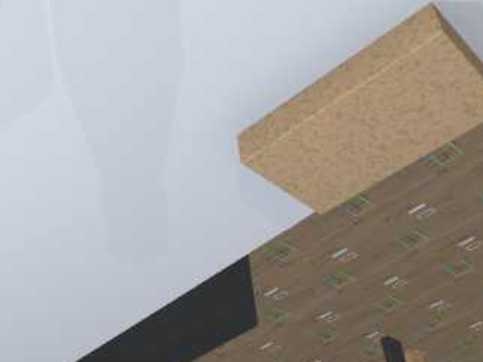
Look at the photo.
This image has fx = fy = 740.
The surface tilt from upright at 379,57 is 0 degrees.
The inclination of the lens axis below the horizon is 38 degrees.
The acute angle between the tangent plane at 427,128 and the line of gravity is 90 degrees.
